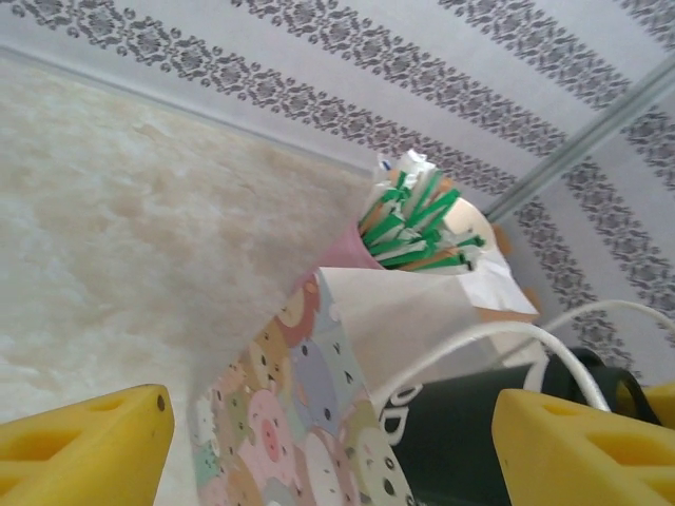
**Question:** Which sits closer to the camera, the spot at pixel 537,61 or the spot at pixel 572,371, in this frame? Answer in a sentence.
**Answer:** The nearer to the camera, of the spot at pixel 537,61 and the spot at pixel 572,371, is the spot at pixel 572,371.

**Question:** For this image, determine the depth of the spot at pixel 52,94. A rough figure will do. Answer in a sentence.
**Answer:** The z-distance from the camera to the spot at pixel 52,94 is 529 mm.

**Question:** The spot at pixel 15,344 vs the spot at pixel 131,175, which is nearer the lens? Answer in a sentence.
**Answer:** Comparing how far the spot at pixel 15,344 and the spot at pixel 131,175 are from the camera, the nearer is the spot at pixel 15,344.

